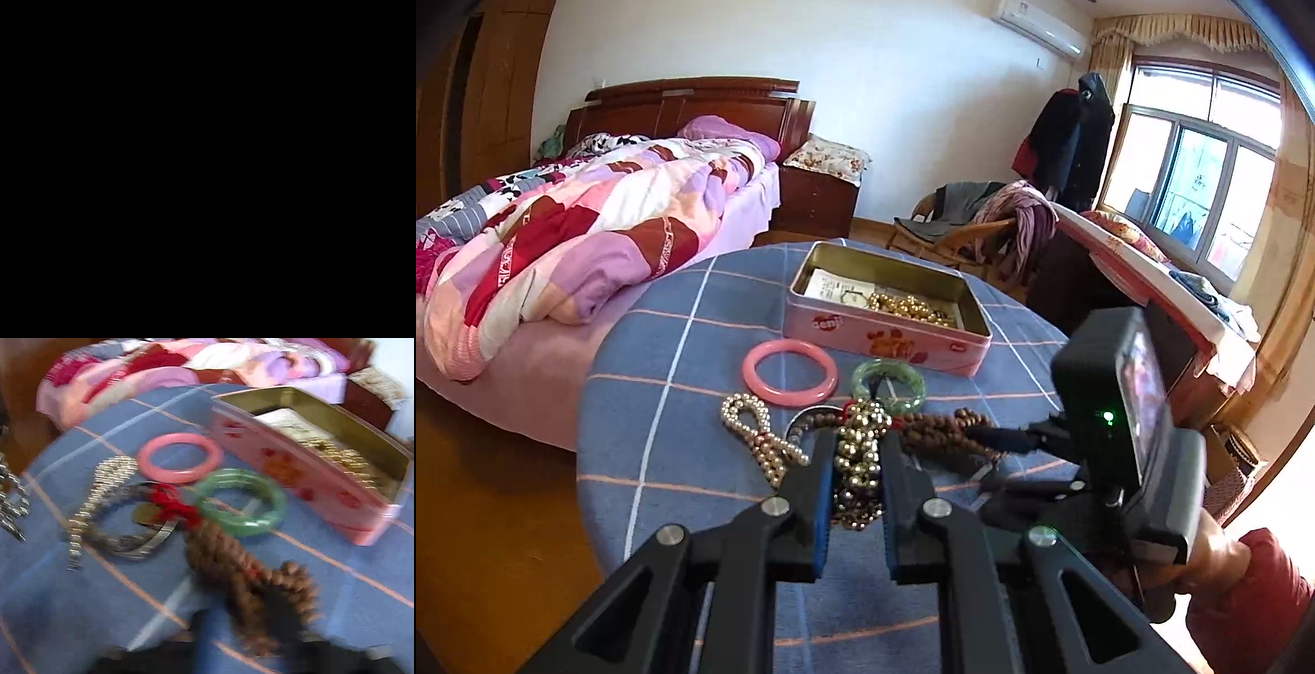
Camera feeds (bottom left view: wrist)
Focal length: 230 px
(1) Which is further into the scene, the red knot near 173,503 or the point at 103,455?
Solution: point at 103,455
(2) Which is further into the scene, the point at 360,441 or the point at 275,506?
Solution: point at 360,441
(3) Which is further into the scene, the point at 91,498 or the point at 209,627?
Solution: point at 91,498
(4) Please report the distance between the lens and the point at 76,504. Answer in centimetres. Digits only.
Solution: 16
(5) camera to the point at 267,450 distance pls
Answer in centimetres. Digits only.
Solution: 18
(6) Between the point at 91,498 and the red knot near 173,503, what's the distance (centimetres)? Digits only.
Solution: 7
